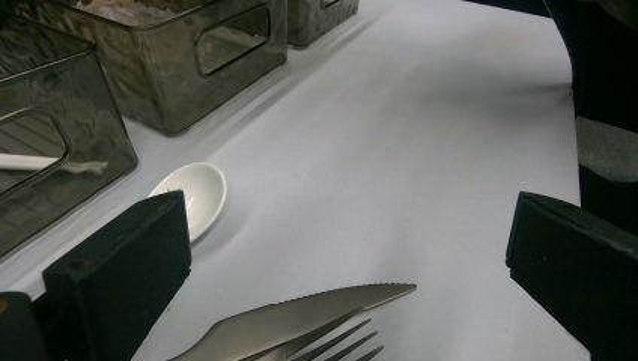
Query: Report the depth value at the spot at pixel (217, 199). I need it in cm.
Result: Maybe 17.6 cm.
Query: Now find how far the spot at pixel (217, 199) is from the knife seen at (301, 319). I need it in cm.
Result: That's roughly 7.6 cm.
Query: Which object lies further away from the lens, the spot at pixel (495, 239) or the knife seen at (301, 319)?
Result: The spot at pixel (495, 239), it's more distant.
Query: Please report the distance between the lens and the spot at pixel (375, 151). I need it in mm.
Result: It's 238 mm away.
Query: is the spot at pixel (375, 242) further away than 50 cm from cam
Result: No.
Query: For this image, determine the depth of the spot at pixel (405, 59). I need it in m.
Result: Roughly 0.345 m.
